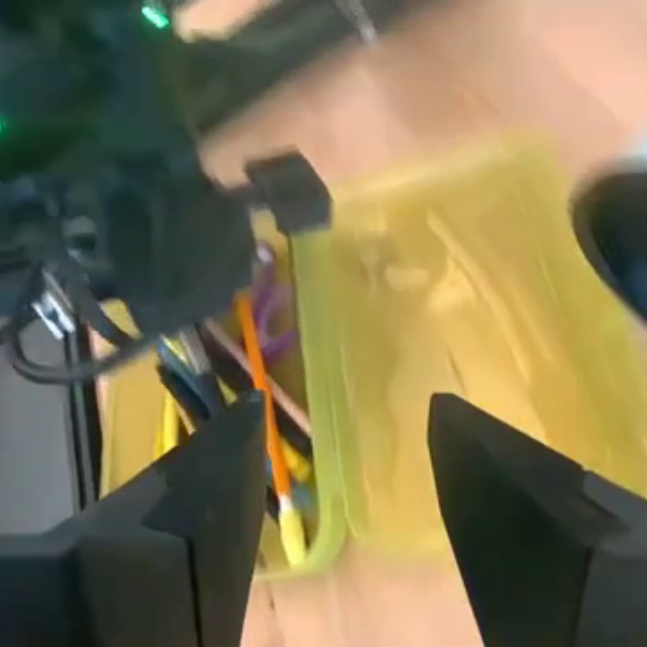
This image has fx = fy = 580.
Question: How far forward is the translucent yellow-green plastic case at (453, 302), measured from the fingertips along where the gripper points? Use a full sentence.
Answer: The along-axis distance from the fingertips to the translucent yellow-green plastic case at (453, 302) works out to 0.199 metres.

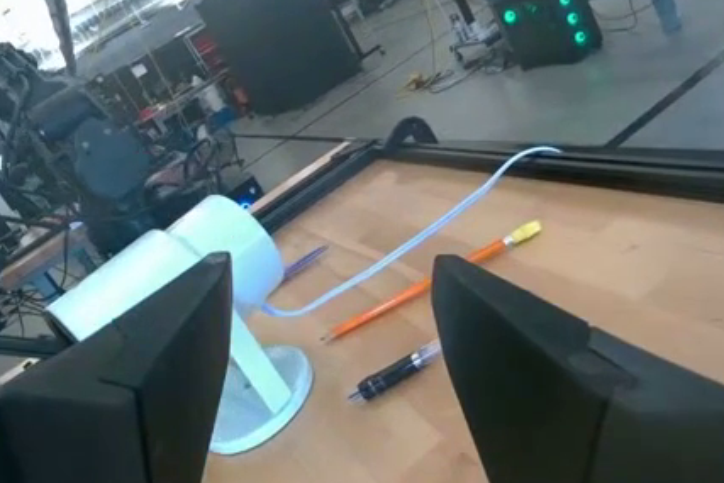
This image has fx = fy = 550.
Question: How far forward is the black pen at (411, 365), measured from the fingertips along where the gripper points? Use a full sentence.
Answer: The along-axis distance from the fingertips to the black pen at (411, 365) works out to 0.211 metres.

